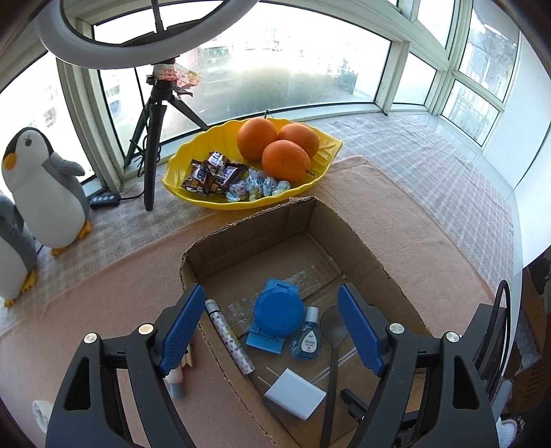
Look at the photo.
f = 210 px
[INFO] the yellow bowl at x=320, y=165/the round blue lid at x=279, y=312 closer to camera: the round blue lid
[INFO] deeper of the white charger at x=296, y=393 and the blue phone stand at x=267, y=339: the blue phone stand
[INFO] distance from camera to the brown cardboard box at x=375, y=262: 19.2 cm
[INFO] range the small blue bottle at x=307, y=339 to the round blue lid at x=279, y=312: 3.9 cm
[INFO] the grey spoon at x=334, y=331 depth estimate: 19.6 cm
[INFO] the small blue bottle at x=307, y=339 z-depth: 18.2 cm
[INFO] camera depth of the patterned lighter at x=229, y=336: 17.2 cm
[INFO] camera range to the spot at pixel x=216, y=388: 16.2 cm
